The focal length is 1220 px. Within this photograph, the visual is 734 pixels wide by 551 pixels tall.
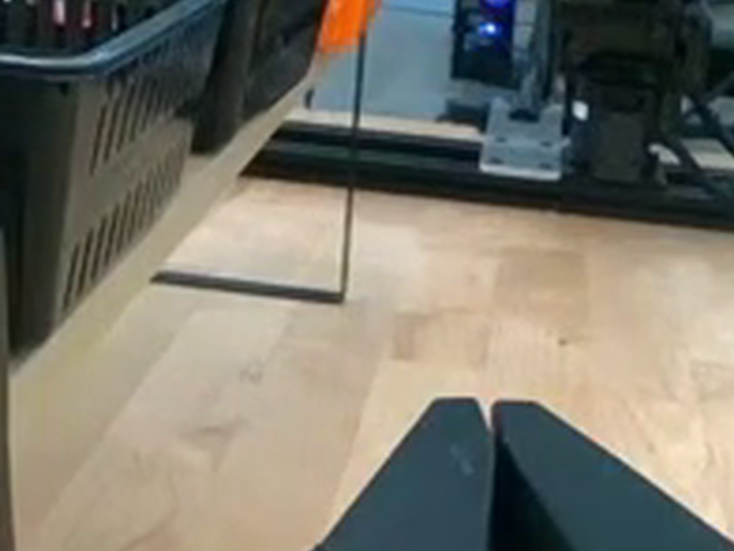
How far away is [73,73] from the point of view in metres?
0.174

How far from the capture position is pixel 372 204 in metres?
0.751

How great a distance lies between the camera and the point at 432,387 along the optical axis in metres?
0.535

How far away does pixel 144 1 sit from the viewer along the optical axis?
0.281m

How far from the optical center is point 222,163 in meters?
0.336

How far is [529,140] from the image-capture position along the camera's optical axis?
82.7cm

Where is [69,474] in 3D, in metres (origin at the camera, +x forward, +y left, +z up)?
(0.452, 0.110, -0.073)

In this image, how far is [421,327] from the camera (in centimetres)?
59.2

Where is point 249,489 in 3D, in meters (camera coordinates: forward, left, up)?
(0.452, 0.044, -0.078)

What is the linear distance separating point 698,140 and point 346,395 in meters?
0.444

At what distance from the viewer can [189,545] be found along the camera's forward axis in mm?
417

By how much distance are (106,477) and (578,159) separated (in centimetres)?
42.8

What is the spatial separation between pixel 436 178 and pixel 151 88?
56.6cm

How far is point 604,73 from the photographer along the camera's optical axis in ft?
2.445

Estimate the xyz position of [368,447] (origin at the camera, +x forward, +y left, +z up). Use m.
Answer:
(0.483, -0.001, -0.068)
